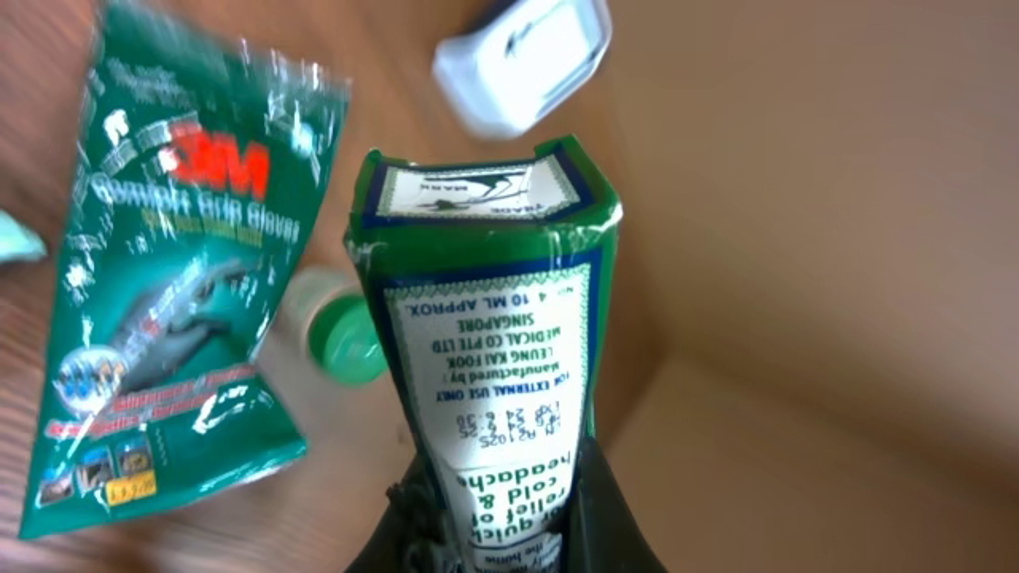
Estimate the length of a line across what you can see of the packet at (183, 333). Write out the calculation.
True size ≈ 30.3 cm
Opposite edges: (159, 511), (224, 49)
Size in the image = √((224 − 159)² + (511 − 49)²) = 467 px
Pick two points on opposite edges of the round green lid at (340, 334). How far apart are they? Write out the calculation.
True size ≈ 6.2 cm
Opposite edges: (329, 303), (358, 384)
Size in the image = √((358 − 329)² + (384 − 303)²) = 86 px
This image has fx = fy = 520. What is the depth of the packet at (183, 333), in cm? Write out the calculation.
Depth = focal length × true size / size in the image = 520 × 30.3 / 467 = 33.7 cm
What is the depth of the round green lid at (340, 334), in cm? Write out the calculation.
Depth = focal length × true size / size in the image = 520 × 6.2 / 86 = 37.5 cm
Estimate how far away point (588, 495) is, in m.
0.07
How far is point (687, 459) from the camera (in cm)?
93.4
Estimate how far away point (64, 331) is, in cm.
29.5
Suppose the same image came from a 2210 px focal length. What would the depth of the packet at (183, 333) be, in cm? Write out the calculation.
Depth = focal length × true size / size in the image = 2210 × 30.3 / 467 = 143.4 cm
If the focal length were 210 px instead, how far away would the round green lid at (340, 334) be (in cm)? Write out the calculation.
Depth = focal length × true size / size in the image = 210 × 6.2 / 86 = 15.1 cm
